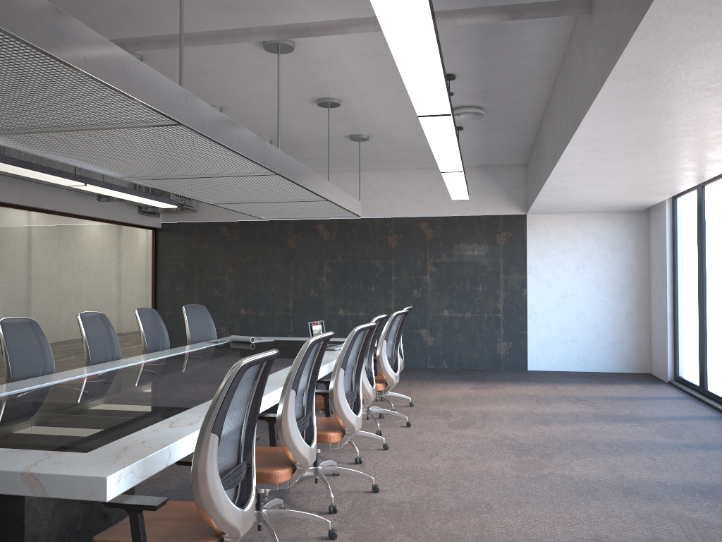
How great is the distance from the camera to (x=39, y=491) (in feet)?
7.37

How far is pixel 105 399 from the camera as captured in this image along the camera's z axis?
3.69 metres

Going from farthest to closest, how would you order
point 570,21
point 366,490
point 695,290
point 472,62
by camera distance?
1. point 695,290
2. point 472,62
3. point 570,21
4. point 366,490

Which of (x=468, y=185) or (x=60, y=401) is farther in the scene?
(x=468, y=185)

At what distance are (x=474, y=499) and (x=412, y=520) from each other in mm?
569

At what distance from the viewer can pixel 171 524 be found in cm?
254

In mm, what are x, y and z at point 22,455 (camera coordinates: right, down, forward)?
(-1340, 729, 2473)

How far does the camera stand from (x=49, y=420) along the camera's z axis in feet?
10.2

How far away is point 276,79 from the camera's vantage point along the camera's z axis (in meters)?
5.90

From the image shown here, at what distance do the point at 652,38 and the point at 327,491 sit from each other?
3.33m

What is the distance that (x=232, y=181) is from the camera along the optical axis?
5422 millimetres

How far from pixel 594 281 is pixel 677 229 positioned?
1.66 metres

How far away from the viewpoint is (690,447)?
17.8 feet

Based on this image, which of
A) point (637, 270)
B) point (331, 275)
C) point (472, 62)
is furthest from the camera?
point (331, 275)

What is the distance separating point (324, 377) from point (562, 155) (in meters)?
5.31

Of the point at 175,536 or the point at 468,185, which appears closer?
the point at 175,536

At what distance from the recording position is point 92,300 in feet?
31.7

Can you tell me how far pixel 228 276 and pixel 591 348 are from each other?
629cm

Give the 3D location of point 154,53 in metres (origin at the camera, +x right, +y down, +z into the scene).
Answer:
(-1.73, -1.82, 5.23)

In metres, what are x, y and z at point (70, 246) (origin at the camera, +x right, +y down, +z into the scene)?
(-4.26, -0.36, 9.15)

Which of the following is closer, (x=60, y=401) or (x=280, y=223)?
(x=60, y=401)

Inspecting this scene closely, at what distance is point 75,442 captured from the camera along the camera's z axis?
2.68 meters

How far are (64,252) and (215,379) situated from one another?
5719mm
